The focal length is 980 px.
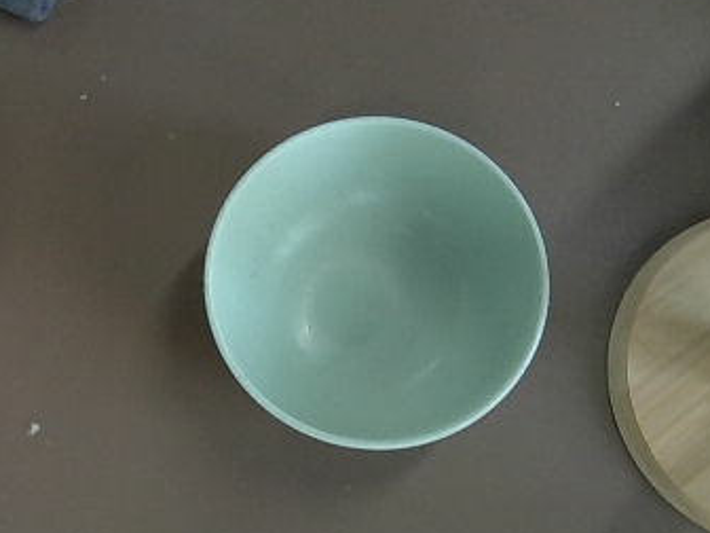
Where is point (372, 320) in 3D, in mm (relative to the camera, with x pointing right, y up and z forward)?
(8, -24, 428)

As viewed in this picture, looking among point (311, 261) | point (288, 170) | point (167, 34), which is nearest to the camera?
point (288, 170)

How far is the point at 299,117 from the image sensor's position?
0.458 m

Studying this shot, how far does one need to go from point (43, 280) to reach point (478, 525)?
221 mm

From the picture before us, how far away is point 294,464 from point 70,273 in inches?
5.22

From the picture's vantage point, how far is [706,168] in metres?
0.464

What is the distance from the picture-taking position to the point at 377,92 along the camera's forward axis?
46.4 cm

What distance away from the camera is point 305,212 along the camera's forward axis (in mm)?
419

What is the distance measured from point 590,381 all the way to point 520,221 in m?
0.089

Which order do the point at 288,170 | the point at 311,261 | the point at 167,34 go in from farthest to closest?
the point at 167,34 > the point at 311,261 > the point at 288,170

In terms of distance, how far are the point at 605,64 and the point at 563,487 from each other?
197mm

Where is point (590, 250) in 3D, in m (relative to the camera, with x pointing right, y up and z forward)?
(0.105, 0.007, 0.452)

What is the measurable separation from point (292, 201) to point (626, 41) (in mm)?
183

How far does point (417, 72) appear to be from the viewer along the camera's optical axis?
46.7 centimetres

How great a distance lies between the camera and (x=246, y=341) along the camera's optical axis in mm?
395

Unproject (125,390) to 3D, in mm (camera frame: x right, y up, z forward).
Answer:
(-101, -55, 423)

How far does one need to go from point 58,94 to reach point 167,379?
146 millimetres

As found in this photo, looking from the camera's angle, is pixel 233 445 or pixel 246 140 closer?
pixel 233 445

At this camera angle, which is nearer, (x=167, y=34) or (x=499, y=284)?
(x=499, y=284)

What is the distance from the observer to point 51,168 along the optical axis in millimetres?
446

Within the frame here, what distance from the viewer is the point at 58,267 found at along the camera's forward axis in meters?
0.435

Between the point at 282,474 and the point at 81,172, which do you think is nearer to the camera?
the point at 282,474

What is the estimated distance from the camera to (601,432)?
17.02 inches
